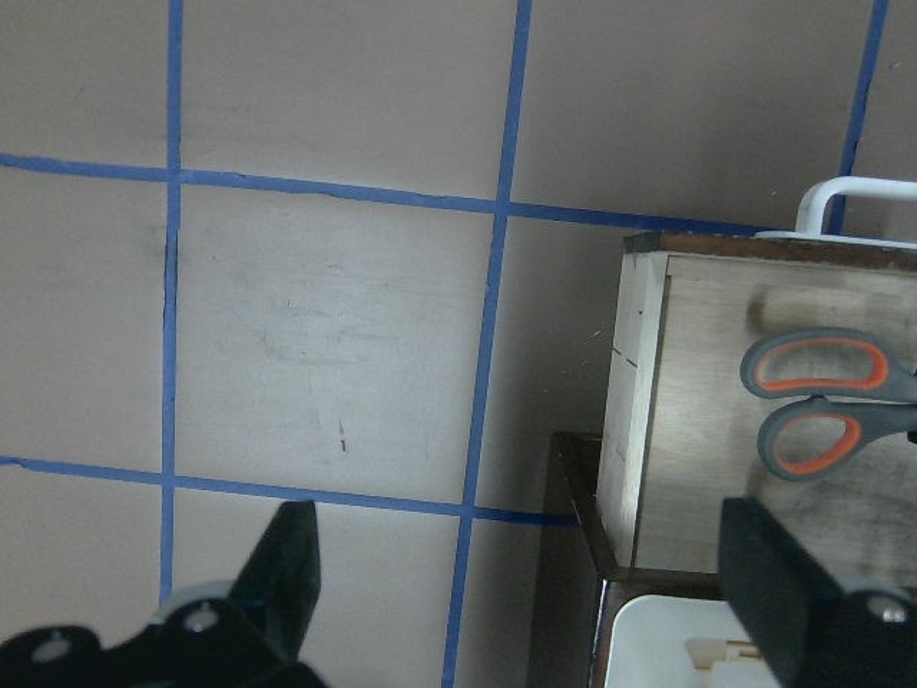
<question>What's the left-right separation from the fingertips to the scissors near 886,380?</question>
<answer>right by 213 mm</answer>
<question>How far forward must the end effector still travel before its fingertips draw level with the scissors near 886,380?</question>
<answer>213 mm</answer>
